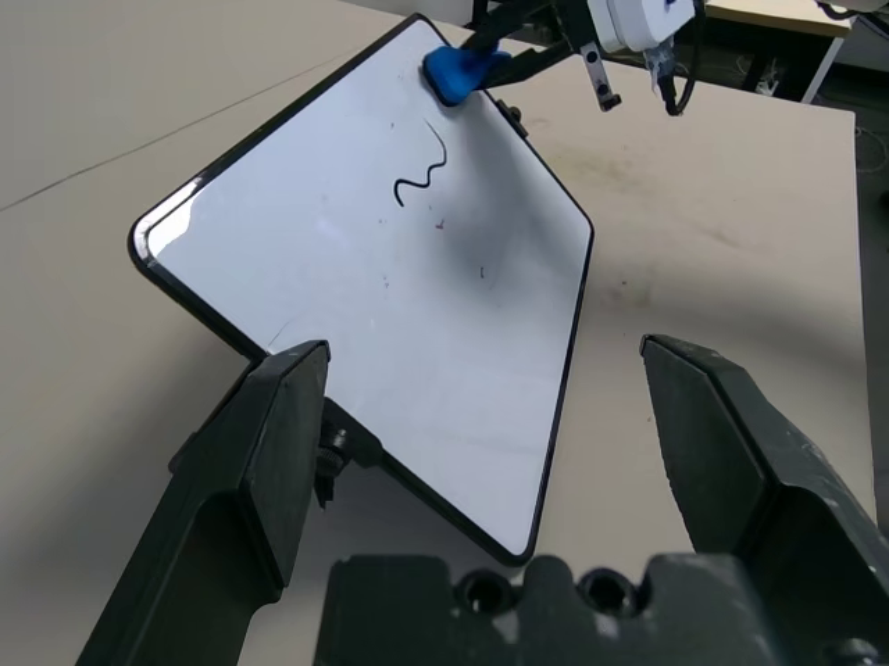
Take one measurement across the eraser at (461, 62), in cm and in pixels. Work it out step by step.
True span: about 1.3 cm
Edges: (448, 46), (481, 86)
Span in pixels = sqrt((481 - 448)^2 + (86 - 46)^2) = 52 px
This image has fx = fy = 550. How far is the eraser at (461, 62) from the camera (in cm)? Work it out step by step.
Depth = focal length * true span / span in pixels = 550 * 1.3 / 52 = 13.8 cm
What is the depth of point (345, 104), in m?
0.11
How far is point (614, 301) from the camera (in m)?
0.16
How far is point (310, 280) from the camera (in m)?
0.09
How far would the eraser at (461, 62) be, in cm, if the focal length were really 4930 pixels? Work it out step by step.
Depth = focal length * true span / span in pixels = 4930 * 1.3 / 52 = 123.2 cm
